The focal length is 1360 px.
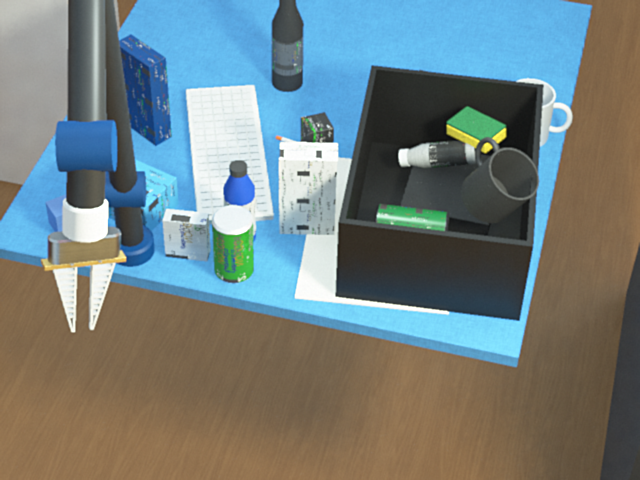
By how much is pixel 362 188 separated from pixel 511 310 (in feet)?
1.233

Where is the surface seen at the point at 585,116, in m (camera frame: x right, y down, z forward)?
(0.750, -0.349, 3.843)

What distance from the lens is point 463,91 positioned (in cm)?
237.1

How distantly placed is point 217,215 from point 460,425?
111.0 centimetres

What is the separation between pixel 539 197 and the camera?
2397 millimetres

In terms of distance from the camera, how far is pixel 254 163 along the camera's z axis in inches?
95.25

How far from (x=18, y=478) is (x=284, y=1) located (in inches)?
47.68

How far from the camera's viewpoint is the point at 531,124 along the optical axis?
7.857 feet

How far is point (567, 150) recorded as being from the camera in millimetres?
3738

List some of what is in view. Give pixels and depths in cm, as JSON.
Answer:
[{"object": "keyboard", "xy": [224, 141], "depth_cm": 246.0}, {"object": "can", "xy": [233, 244], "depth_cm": 216.5}]

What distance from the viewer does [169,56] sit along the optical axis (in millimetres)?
2662

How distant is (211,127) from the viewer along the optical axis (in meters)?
2.487

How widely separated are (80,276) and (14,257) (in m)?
1.080

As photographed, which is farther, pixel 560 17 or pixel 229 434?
pixel 229 434

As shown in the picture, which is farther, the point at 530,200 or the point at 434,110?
the point at 434,110

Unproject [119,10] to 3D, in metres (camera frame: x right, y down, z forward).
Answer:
(-0.613, -0.701, 4.157)

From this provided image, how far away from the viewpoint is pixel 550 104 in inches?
95.65

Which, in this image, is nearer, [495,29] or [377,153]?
[377,153]
